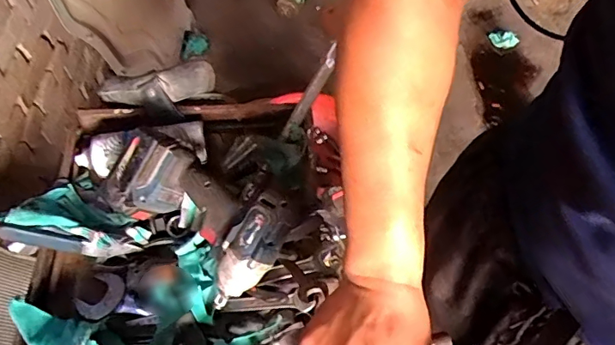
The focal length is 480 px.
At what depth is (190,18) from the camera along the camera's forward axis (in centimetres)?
186.1

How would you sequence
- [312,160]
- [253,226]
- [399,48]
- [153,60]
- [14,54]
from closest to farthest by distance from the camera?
[399,48]
[253,226]
[312,160]
[14,54]
[153,60]

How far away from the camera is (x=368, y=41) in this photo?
34.7 centimetres

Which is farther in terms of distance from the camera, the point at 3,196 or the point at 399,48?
the point at 3,196

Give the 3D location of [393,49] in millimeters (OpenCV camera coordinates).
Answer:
(63, -89, 349)

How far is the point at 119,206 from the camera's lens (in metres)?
0.600

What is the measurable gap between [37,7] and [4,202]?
47.8cm

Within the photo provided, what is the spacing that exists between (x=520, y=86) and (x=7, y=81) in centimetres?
161.1

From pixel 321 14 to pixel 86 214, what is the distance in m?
1.523

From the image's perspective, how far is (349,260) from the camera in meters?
0.397

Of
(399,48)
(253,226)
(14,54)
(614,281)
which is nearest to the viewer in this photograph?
(614,281)

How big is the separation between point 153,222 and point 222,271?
0.532 ft

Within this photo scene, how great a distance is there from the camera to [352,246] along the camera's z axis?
397 mm

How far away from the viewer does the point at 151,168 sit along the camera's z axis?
59.2cm

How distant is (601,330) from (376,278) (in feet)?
0.557

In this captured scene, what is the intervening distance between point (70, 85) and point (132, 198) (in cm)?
91.6

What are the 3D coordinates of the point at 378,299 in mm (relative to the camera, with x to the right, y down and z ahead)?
(55, 99, 374)

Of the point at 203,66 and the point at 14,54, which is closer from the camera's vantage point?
the point at 203,66

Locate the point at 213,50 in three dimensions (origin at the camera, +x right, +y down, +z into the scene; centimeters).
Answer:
(-39.3, -51.2, 201.2)

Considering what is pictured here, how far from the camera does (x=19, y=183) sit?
3.693 feet

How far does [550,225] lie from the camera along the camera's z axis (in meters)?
0.364

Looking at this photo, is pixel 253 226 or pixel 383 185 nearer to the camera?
pixel 383 185

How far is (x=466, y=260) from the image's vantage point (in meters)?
0.582
